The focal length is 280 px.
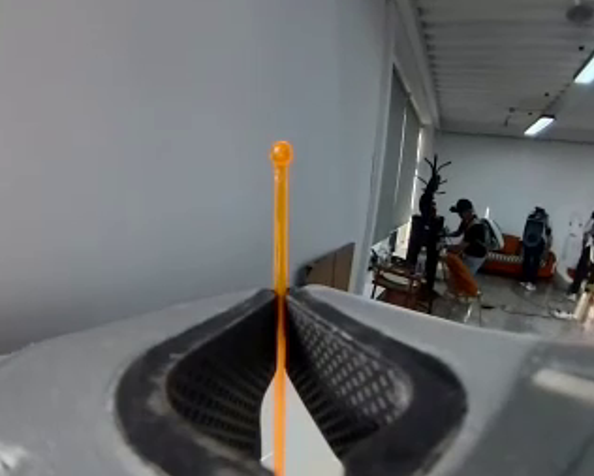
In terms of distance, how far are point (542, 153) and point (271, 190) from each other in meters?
5.21

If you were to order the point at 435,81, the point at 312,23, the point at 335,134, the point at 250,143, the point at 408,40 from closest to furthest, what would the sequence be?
the point at 250,143 < the point at 312,23 < the point at 335,134 < the point at 408,40 < the point at 435,81

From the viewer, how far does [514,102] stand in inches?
129.62

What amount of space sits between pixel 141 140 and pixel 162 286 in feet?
1.00

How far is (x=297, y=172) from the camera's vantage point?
93.0 centimetres

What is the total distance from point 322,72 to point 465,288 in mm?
2435

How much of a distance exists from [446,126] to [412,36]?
257.0cm

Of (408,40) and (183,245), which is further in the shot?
(408,40)

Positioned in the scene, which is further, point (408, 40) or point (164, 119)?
point (408, 40)

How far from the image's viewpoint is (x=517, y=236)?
168.75 inches

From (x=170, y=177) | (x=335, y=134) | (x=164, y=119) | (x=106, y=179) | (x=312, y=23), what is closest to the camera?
(x=106, y=179)

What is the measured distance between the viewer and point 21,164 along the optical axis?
0.29 metres

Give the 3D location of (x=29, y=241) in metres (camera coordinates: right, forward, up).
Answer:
(-0.395, 0.335, -0.032)

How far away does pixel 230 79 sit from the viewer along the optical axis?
1.859 feet

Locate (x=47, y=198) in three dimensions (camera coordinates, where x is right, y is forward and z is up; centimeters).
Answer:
(-37.3, 34.2, 3.6)

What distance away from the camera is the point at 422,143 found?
4226 mm

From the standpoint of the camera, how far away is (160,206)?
1.706 ft

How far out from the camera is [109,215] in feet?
1.44

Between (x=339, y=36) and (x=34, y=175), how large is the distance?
1139mm

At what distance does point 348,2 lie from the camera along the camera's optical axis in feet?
3.18

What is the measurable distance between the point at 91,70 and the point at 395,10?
83.18 inches

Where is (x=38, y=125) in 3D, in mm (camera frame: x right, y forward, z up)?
(-371, 294, 136)

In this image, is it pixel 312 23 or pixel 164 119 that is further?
pixel 312 23
